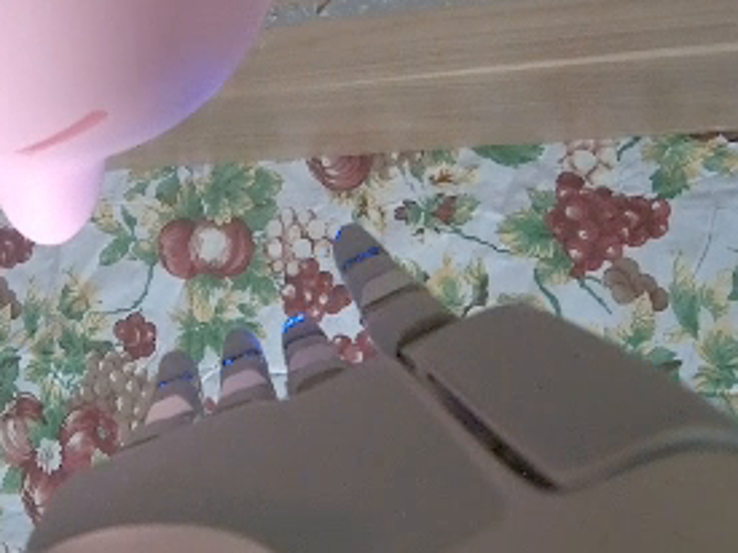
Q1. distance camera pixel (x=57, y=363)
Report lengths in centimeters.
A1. 55.4

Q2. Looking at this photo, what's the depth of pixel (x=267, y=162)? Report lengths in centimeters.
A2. 57.5

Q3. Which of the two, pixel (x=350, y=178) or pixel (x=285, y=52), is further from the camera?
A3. pixel (x=350, y=178)

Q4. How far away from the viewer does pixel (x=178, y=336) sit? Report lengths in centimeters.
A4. 55.6

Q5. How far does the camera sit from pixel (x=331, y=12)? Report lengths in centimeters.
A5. 31.6

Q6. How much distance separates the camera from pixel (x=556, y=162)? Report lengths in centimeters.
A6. 58.5

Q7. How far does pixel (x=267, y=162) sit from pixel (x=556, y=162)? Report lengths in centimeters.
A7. 25.5

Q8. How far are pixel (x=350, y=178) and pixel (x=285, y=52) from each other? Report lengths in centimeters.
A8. 22.4

